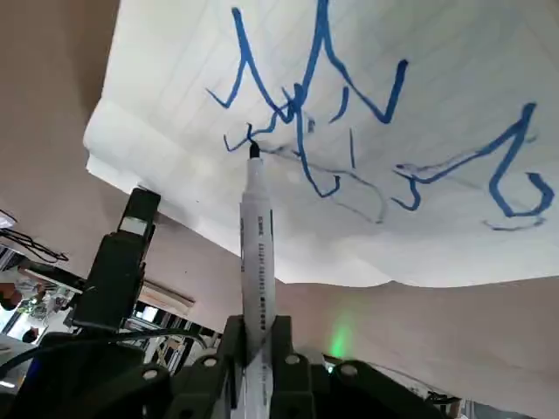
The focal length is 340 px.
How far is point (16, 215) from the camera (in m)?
0.600
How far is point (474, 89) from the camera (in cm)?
9.8
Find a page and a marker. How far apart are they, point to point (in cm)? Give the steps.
Page: at (400, 117), depth ≈ 11.5 cm
Marker: at (257, 235), depth ≈ 13.9 cm
Gap in the image plane ≈ 6.5 cm
Depth gap = 13.9 − 11.5 = 2.4 cm
Total distance = √(gap in the image plane² + depth gap²) = √(6.5² + 2.4²) = 6.9 cm
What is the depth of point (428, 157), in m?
0.125
